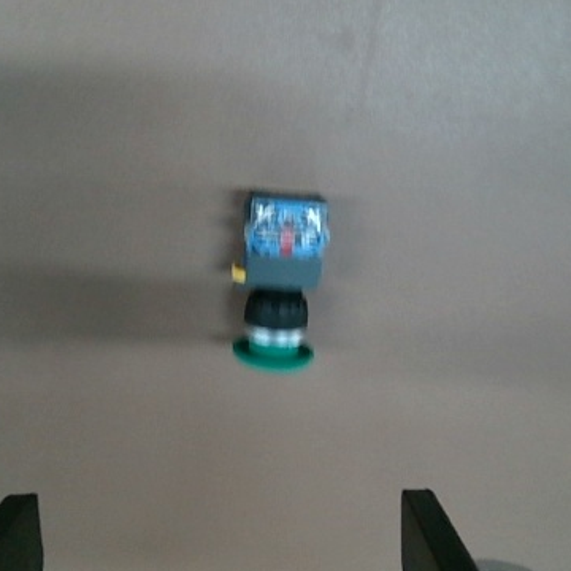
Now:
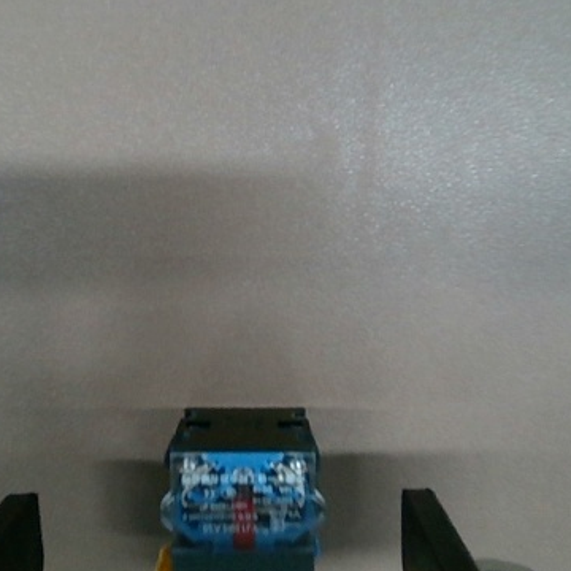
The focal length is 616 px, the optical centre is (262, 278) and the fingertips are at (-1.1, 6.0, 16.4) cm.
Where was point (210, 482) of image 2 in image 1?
[271, 217]
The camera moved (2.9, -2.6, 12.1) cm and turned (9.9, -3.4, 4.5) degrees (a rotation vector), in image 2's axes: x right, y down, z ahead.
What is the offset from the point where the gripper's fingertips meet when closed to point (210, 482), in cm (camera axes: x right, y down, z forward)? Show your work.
Match in image 1: (271, 217)
Lens distortion: small
Without the rotation = (271, 217) rotated by (-9.9, 3.4, -4.5) degrees = (307, 322)
Shift in y = 322 - 482 = -160 px
Pixels from centre = 322 - 278 = 44 px
Depth = (focal length * move down - pixels from centre * move ahead) / shift = (616 * (-2.6) - 44 * 12.1) / (-160) = (-1601.6 - 532.4) / (-160) = -2134 / (-160) = 13.3 cm
Right of the camera = (x - centre x) * depth / focal length = (210 - 262) * 13.3 / 616 = -1.1 cm
Down from the camera = (y - centre y) * depth / focal length = (482 - 278) * 13.3 / 616 = 4.4 cm
From the fingertips = (right, down, depth) - fingertips = (-1.1, 4.4, 13.3) - (-1.1, 6.0, 16.4) = (0.0, -1.6, -3.1) cm
Would closing now pinch that exact spot? no
